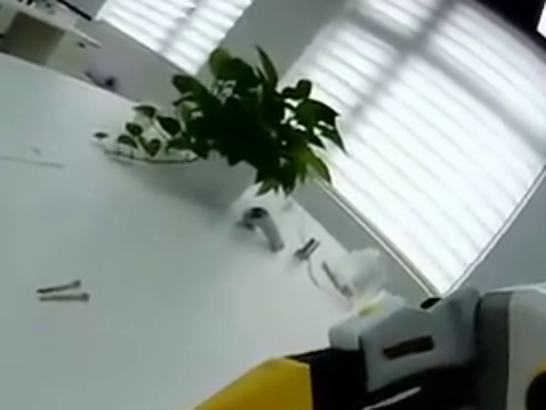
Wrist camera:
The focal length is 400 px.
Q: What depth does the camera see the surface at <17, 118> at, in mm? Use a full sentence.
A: The surface at <17, 118> appears at a camera distance of 552mm.
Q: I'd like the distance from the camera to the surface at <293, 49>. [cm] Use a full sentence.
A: The surface at <293, 49> is at a depth of 280.7cm.
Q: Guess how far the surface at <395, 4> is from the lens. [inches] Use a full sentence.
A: Seen from the camera, the surface at <395, 4> lies at a depth of 102.2in.
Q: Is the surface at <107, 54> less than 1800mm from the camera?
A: Nope
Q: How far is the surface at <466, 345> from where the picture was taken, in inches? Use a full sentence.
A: The surface at <466, 345> has a depth from the camera of 5.7in.
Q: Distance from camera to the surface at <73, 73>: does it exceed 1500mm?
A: Yep
